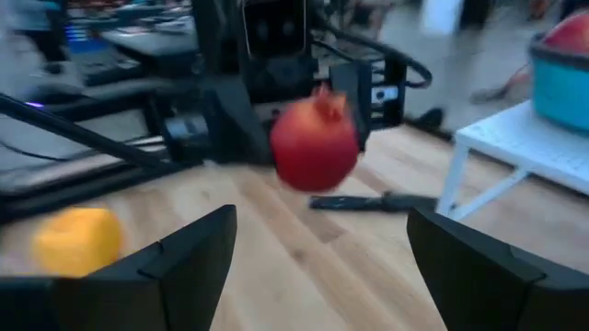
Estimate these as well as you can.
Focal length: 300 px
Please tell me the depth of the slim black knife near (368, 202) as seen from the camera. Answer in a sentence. It's 0.421 m away.
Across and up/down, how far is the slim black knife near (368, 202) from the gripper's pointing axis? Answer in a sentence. Move 0.092 m to the right and 0.138 m down.
